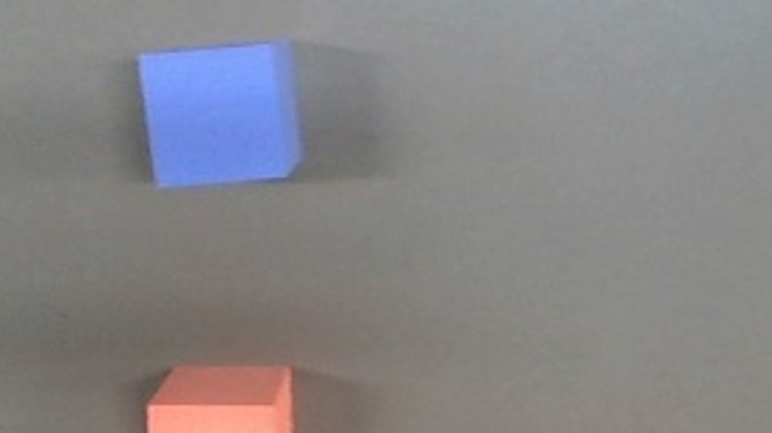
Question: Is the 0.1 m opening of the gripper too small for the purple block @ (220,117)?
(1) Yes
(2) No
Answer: 2

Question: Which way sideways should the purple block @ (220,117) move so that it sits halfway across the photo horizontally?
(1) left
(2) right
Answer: 2

